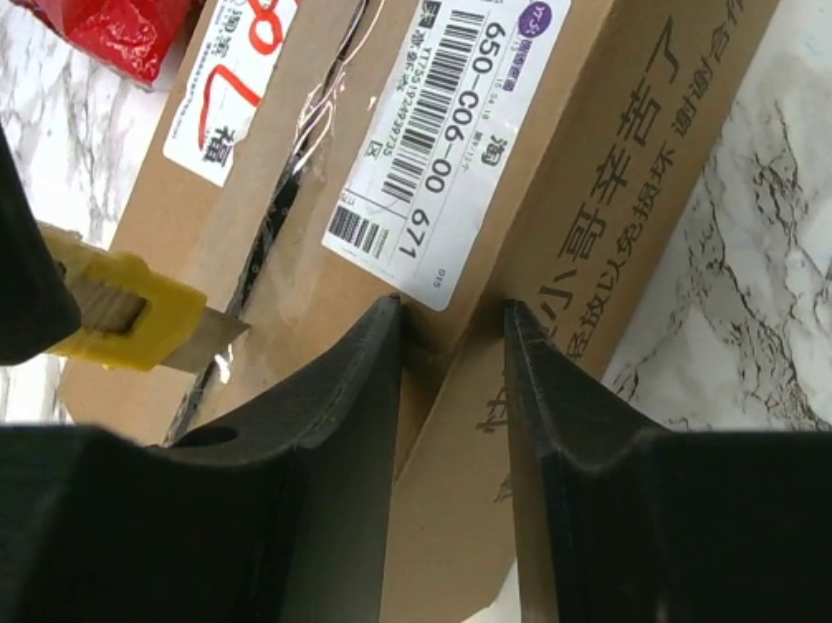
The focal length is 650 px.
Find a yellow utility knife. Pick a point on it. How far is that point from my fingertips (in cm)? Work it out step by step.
Where the fingertips would meet: pixel (454, 316), depth ≈ 14.9 cm
Yellow utility knife: pixel (144, 321), depth ≈ 14.3 cm
Forward = object depth - fingertip depth = 14.3 - 14.9 = -0.6 cm
Right of the fingertips ≈ -6.9 cm
Down from the fingertips ≈ 0.1 cm
Total distance = √(forward² + right² + down²) = √((-0.6)² + (-6.9)² + 0.1²) = 6.9 cm
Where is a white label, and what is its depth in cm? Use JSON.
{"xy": [475, 52], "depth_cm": 15.0}
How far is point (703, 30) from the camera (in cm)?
16.9
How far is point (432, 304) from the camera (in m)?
0.14
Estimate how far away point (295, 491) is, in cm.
6.0
